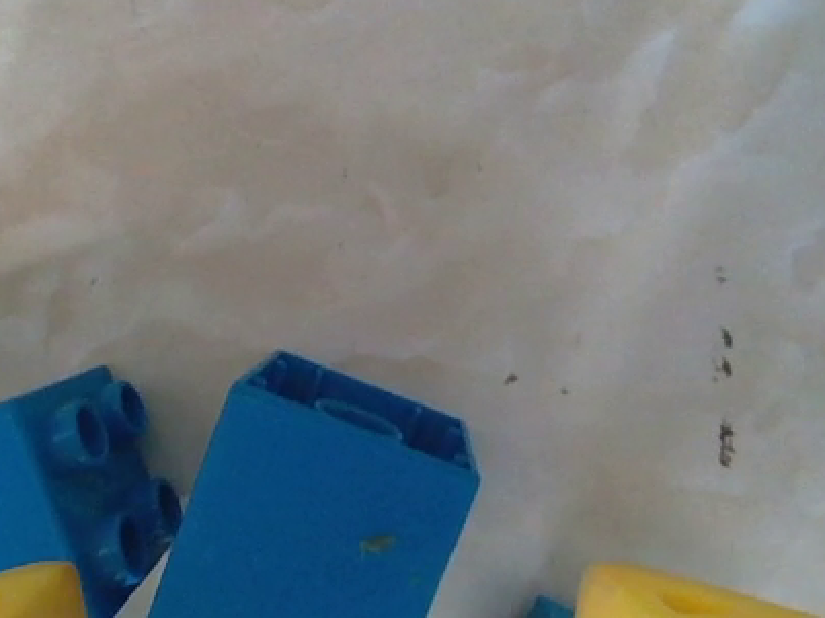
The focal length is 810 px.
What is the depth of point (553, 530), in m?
0.125
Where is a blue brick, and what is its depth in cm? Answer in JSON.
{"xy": [31, 479], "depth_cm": 10.0}
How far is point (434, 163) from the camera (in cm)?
12.3
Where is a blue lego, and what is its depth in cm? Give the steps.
Position in the image: (333, 495)
Edges: (187, 512), (430, 607)
Apparent size = sqrt((430 - 187)^2 + (607 - 512)^2) = 261 px
True size ≈ 3.1 cm
Distance = focal length * true size / apparent size = 810 * 3.1 / 261 = 9.6 cm
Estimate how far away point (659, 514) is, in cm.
12.3
